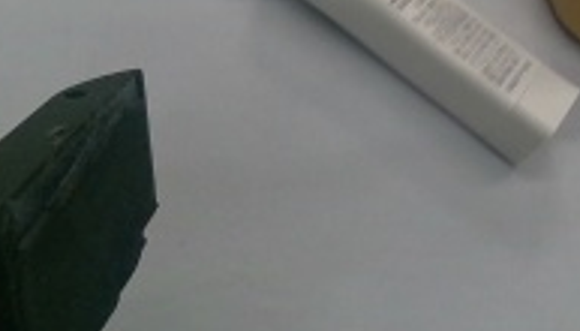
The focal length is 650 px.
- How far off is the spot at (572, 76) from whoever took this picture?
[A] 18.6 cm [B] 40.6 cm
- [A]
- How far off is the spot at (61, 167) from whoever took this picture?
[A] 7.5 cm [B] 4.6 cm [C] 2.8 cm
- [A]
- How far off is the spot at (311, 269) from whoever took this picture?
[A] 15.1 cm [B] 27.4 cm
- [A]
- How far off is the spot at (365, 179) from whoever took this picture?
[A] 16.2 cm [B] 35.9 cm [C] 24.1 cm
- [A]
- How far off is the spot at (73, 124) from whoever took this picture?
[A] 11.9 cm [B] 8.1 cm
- [B]
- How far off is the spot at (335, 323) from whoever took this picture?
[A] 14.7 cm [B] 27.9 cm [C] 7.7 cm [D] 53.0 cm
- [A]
